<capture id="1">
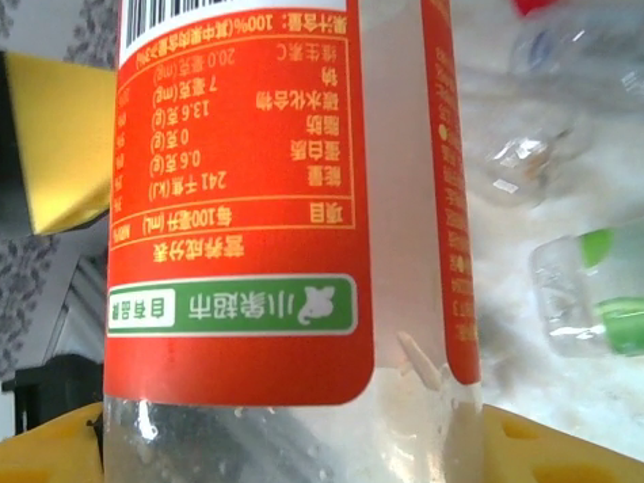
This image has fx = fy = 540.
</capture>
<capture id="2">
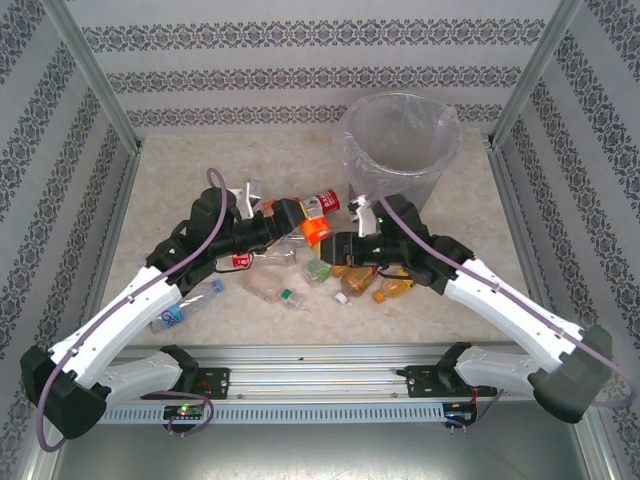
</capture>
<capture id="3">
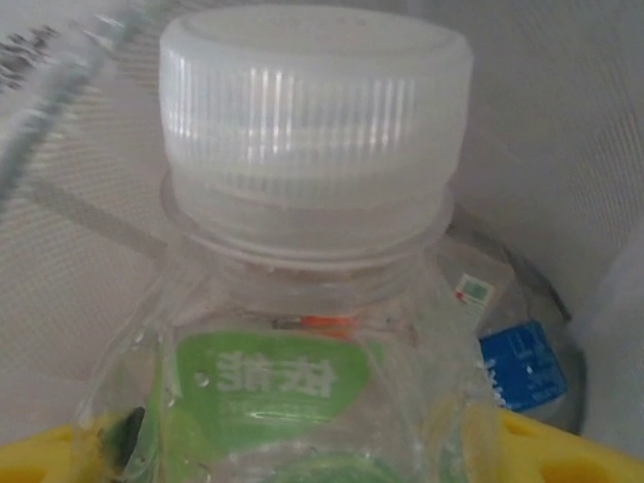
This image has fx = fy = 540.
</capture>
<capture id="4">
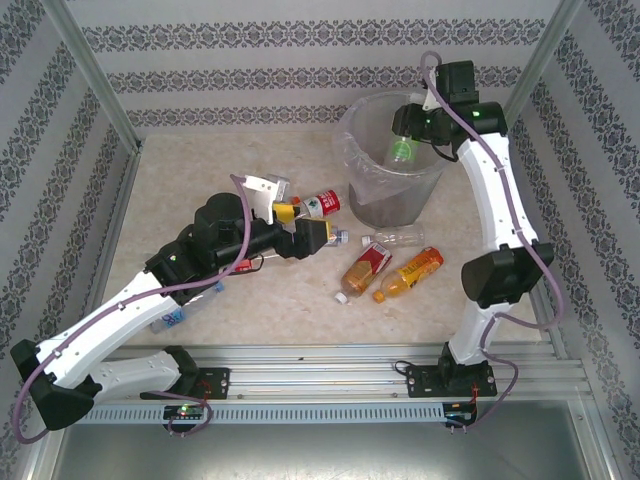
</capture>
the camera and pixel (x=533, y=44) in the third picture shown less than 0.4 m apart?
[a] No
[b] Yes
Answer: b
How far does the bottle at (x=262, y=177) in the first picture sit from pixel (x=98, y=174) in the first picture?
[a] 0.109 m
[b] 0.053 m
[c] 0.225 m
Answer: a
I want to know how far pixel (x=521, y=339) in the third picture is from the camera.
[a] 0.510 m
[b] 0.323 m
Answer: b
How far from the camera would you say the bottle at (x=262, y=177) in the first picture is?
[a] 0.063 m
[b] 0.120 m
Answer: a
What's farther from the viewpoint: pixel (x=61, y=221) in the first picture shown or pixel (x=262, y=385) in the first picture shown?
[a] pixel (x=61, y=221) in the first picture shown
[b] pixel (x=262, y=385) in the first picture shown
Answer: a
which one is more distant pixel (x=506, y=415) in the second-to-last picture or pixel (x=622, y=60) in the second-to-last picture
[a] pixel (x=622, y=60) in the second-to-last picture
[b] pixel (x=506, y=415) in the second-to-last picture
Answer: a
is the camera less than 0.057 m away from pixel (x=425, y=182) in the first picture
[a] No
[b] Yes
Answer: a
